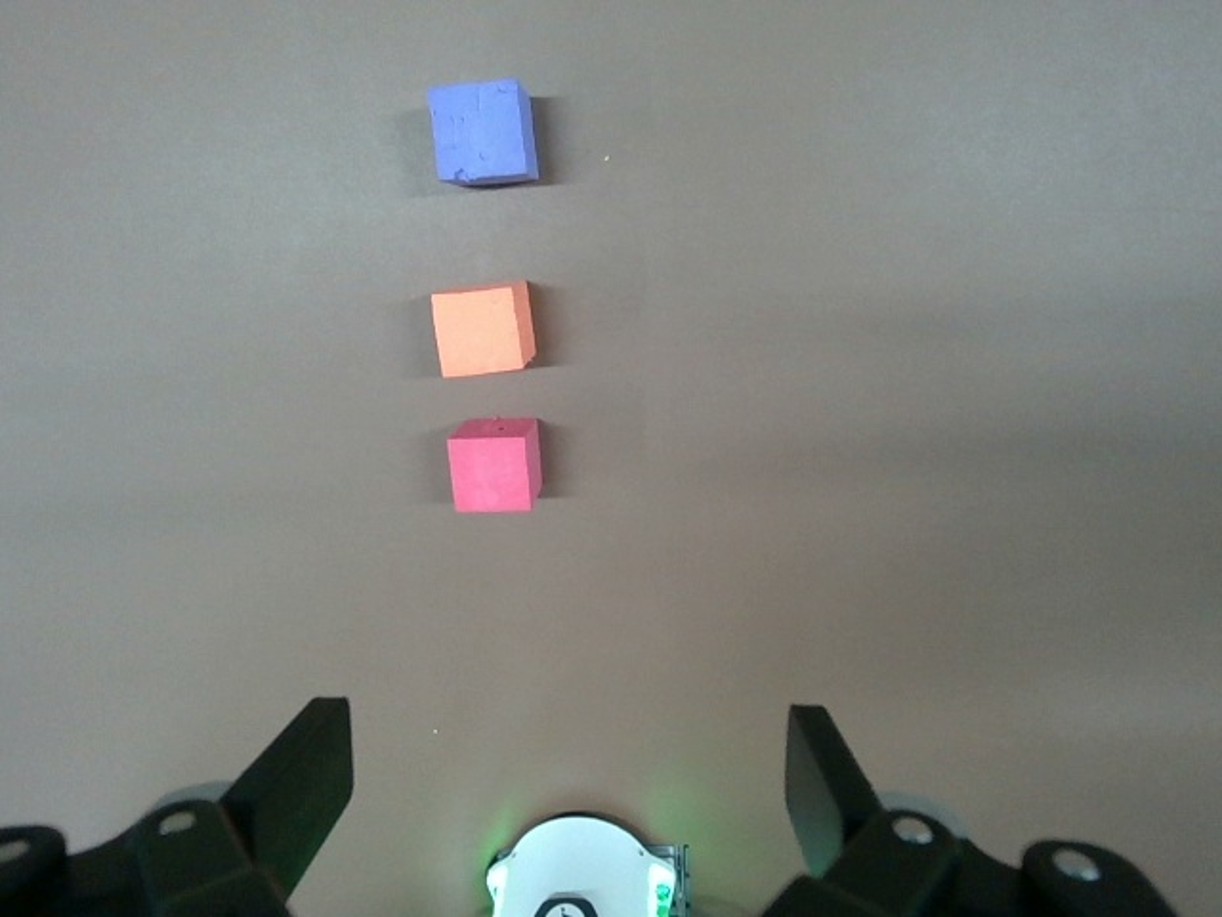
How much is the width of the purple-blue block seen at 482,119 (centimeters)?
6.6 cm.
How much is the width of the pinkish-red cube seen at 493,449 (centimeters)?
6.7 cm.
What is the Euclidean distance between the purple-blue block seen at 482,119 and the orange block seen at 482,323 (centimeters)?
13.5 cm.
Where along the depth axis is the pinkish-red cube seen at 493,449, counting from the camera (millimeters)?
557 mm.
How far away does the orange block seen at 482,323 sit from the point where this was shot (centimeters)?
52.5 cm.
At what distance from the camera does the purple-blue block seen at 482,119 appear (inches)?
19.3 in.
